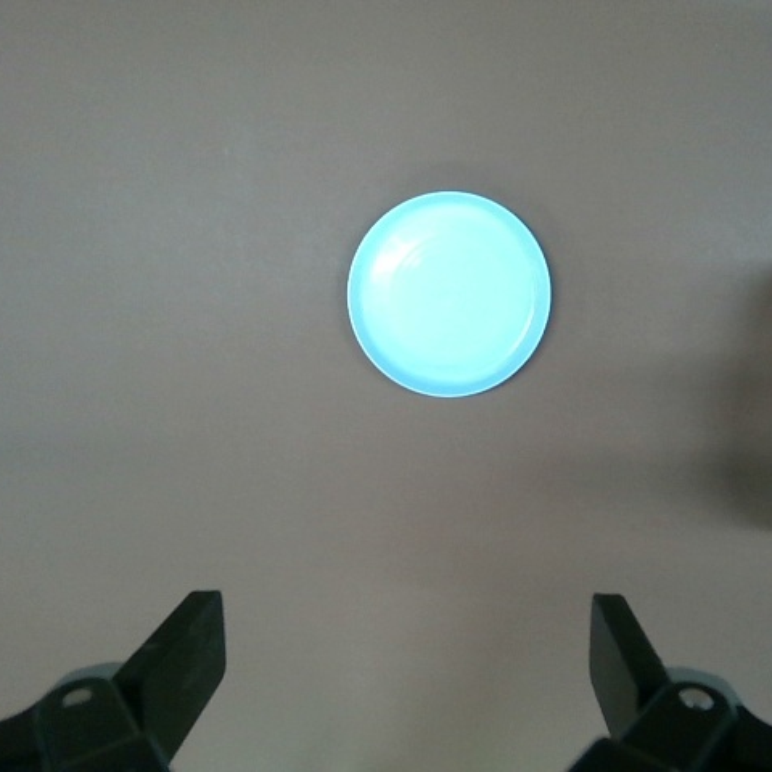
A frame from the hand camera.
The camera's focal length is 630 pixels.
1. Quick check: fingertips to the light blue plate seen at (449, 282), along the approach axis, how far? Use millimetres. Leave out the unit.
426
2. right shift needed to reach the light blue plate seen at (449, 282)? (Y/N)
Y
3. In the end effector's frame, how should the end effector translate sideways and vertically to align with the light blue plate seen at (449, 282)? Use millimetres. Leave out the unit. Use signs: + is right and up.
[13, 128]
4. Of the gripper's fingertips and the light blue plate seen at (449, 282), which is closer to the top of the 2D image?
the light blue plate seen at (449, 282)
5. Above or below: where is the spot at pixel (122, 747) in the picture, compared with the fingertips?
below
